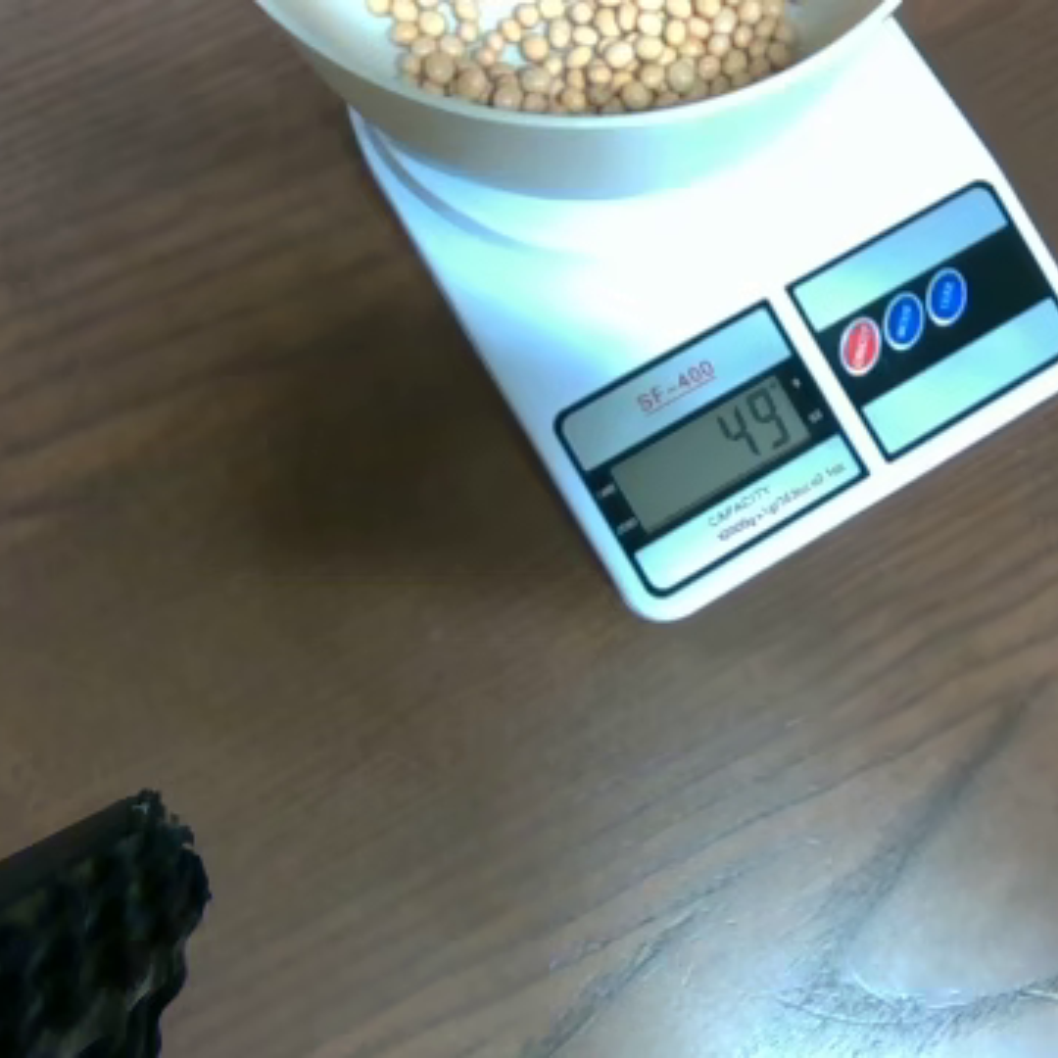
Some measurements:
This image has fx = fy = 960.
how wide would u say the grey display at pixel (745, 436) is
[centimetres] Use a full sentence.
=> The width of the grey display at pixel (745, 436) is 2.0 centimetres.
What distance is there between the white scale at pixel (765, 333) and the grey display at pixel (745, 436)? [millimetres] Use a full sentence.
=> As the crow flies, the white scale at pixel (765, 333) to the grey display at pixel (745, 436) is 29 millimetres.
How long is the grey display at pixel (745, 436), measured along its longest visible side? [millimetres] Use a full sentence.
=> The true length of the grey display at pixel (745, 436), not its pixel size, is 50 millimetres.
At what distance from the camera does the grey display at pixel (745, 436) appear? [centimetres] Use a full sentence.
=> In camera coordinates, the grey display at pixel (745, 436) has a depth of 25.4 centimetres.
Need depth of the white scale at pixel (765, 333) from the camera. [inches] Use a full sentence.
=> The white scale at pixel (765, 333) lies at roughly 10.1 inches from the camera.
